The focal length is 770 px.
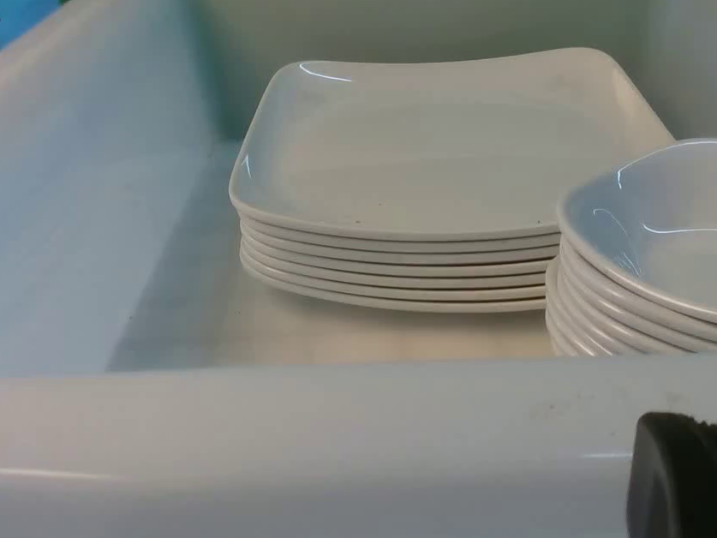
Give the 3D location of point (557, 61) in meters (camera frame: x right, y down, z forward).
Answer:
(0.139, -0.145, 0.533)

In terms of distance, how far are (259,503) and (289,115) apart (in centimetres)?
38.1

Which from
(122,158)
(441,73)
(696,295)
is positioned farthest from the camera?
(441,73)

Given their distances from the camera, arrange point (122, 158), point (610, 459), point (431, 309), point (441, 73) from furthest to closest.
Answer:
point (441, 73) > point (122, 158) > point (431, 309) > point (610, 459)

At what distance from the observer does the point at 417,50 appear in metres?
0.581

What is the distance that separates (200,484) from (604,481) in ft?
0.224

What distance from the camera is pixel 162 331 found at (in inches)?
16.62

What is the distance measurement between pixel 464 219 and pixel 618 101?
0.510ft

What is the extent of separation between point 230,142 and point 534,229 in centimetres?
33.4

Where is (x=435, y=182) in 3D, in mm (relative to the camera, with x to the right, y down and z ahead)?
(44, -50, 441)

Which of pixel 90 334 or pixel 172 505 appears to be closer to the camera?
pixel 172 505

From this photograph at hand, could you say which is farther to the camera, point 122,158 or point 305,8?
point 305,8

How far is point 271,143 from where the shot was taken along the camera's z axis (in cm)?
45.7

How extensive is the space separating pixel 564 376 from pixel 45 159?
29.3 cm

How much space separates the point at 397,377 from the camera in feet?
0.482

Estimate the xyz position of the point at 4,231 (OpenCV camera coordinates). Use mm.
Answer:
(-144, -15, 327)

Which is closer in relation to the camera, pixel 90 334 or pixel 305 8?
pixel 90 334

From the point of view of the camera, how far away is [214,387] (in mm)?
149

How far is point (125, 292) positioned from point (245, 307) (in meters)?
0.066

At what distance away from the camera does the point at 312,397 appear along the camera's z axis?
5.71 inches

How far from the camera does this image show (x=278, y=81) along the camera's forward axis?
504mm

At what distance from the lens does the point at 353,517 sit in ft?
0.437

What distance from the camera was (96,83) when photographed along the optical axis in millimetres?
418
